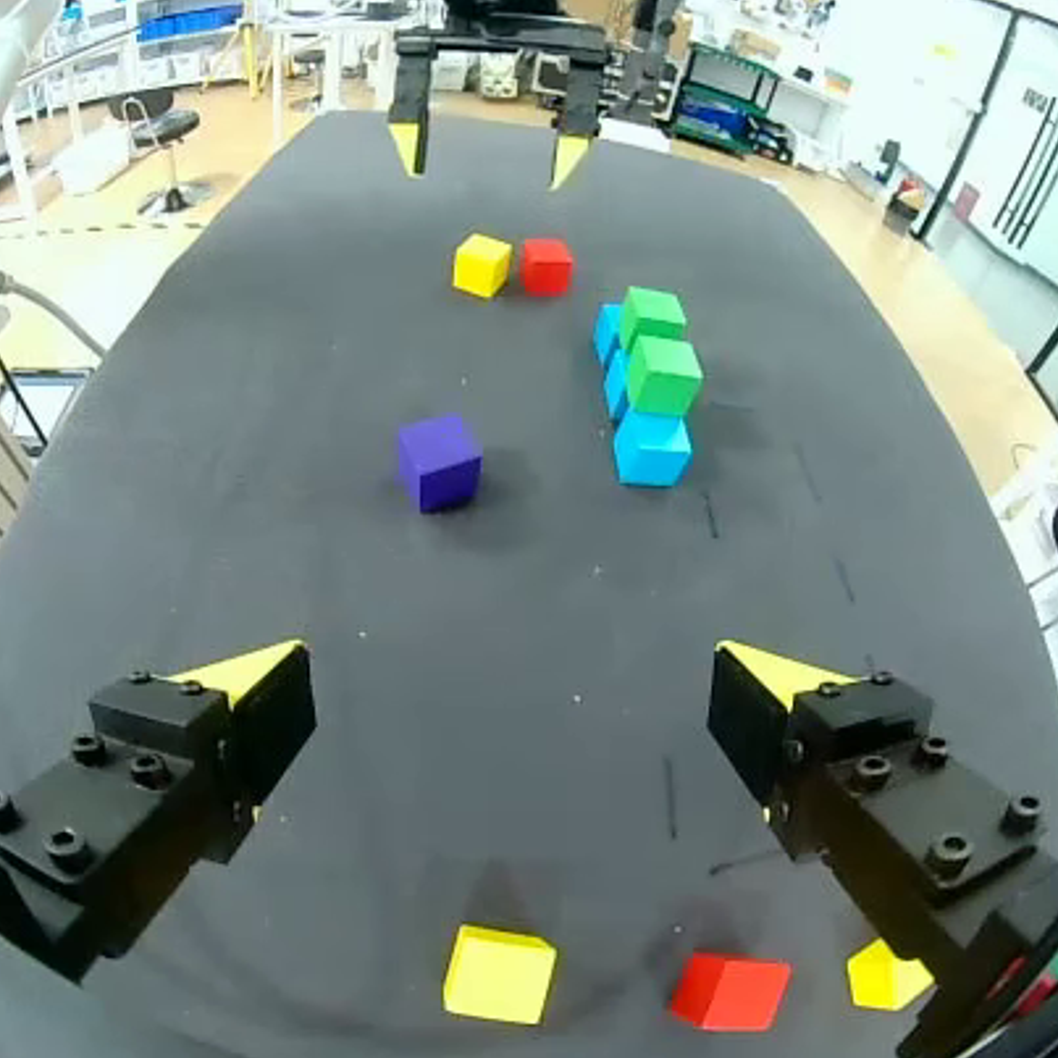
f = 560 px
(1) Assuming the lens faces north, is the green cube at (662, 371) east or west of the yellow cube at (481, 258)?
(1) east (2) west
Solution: 1
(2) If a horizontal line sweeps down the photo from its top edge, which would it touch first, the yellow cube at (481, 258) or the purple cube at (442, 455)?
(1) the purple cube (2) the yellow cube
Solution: 2
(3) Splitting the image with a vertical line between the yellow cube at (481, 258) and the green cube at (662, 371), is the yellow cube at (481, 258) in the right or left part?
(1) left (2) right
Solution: 1
